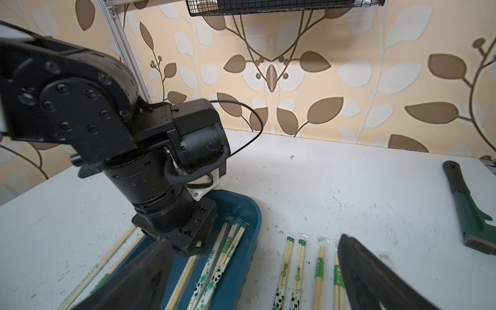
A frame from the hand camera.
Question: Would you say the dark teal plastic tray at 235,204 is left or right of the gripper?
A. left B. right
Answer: A

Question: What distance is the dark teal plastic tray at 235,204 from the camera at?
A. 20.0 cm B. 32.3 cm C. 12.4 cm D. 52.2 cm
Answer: B

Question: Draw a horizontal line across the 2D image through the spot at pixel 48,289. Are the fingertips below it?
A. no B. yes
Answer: A

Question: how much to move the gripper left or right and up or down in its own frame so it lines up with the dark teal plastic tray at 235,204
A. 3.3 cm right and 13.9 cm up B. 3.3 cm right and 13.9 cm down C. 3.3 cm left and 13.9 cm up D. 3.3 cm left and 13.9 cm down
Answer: D

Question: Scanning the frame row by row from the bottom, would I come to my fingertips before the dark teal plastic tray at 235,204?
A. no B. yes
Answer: B

